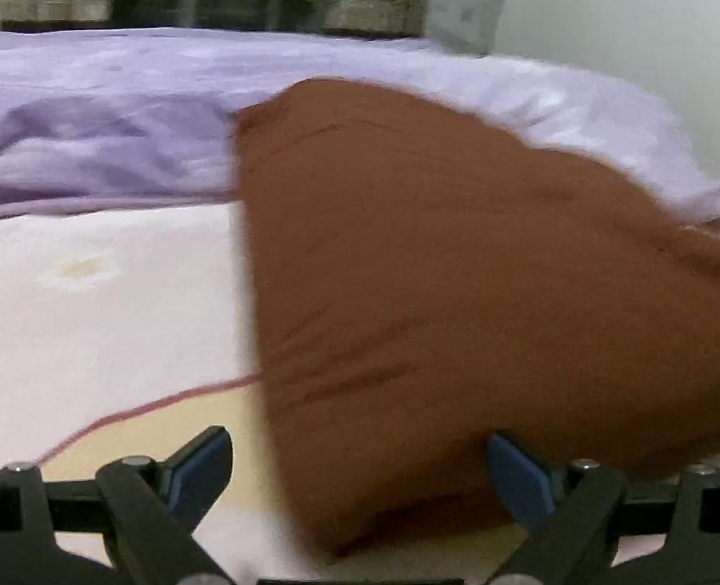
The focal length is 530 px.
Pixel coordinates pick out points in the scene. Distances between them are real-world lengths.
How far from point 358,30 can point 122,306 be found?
232.4 cm

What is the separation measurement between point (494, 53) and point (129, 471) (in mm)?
2561

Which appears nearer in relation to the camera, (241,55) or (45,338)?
(45,338)

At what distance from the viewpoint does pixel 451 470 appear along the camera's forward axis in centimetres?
14.2

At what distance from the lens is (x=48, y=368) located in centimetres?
22.1

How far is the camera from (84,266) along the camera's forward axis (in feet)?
1.007

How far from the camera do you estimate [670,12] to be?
1.296 m

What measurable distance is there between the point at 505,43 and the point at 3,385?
2.451 m

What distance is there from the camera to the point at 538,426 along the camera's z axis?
14.5 centimetres

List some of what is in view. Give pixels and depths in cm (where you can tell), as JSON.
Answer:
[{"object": "brown garment", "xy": [493, 285]}, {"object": "rumpled purple duvet", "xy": [30, 128], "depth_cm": 38.6}]

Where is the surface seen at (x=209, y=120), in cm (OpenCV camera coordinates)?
(-13.4, -15.5, 44.5)

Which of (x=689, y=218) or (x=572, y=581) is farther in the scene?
(x=689, y=218)

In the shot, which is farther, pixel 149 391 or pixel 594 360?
pixel 149 391

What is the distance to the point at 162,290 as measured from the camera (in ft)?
0.975

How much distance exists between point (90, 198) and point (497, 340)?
0.364 metres

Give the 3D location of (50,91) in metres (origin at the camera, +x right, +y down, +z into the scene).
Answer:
(-0.284, -0.186, 0.400)

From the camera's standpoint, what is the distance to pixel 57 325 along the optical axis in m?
0.252

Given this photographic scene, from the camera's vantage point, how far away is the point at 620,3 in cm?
148.9
